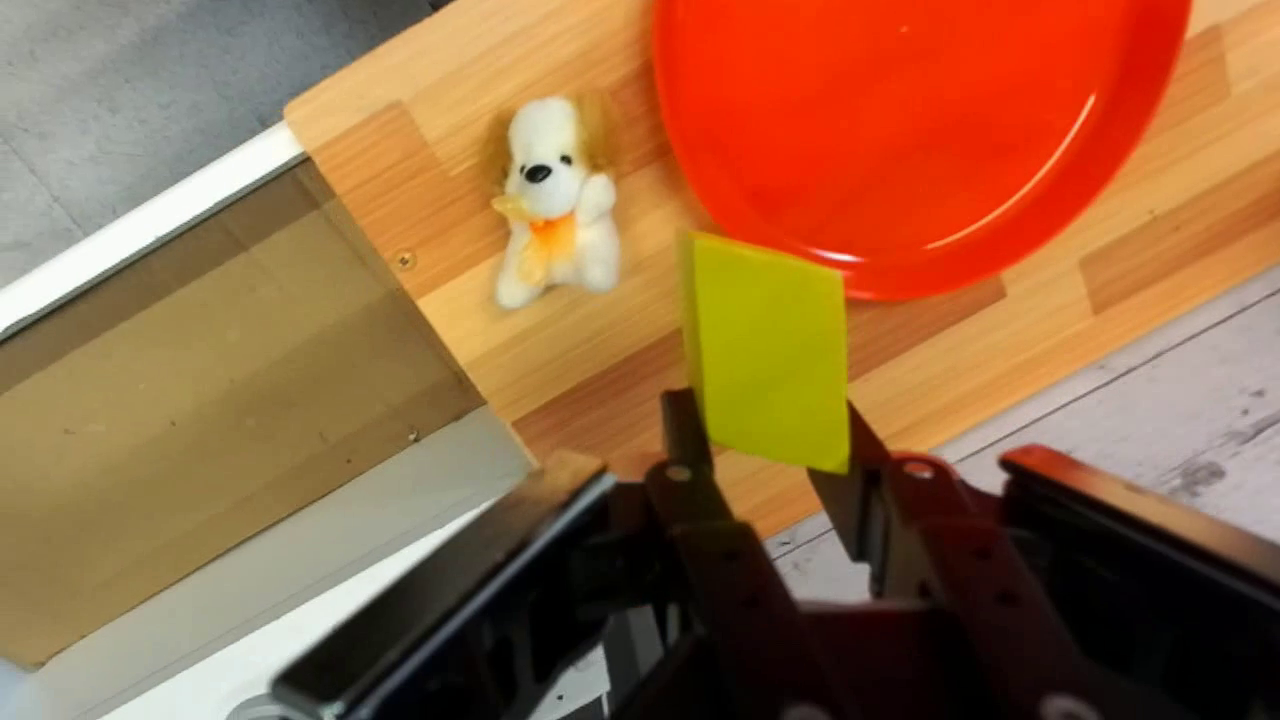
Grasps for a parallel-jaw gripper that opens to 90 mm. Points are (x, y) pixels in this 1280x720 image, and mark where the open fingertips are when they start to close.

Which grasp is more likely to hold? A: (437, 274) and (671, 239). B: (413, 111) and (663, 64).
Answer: A

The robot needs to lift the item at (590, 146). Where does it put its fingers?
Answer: [[462, 187], [647, 208]]

